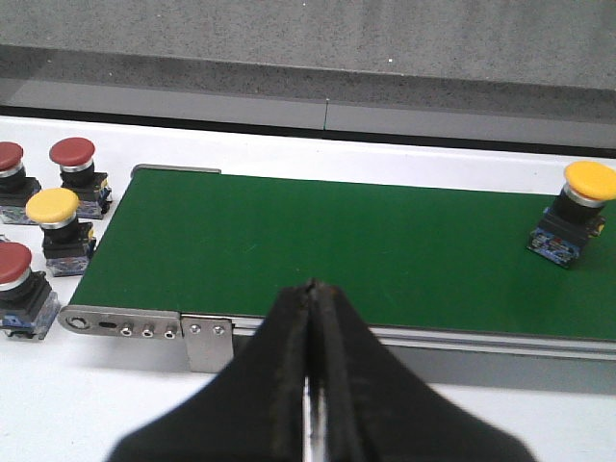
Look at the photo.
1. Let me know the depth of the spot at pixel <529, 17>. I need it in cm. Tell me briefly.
Roughly 68cm.
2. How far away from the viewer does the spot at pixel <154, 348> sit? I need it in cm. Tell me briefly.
About 37cm.
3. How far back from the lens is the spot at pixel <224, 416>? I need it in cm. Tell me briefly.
Somewhere near 6cm.
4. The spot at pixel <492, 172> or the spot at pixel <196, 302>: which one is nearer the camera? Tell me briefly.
Should be the spot at pixel <196, 302>.
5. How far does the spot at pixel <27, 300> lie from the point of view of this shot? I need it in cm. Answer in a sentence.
The camera is 35cm from the spot at pixel <27, 300>.
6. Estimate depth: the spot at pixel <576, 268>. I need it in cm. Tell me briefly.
36cm.
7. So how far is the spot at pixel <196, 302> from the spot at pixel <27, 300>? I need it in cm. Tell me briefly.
About 13cm, straight-line.
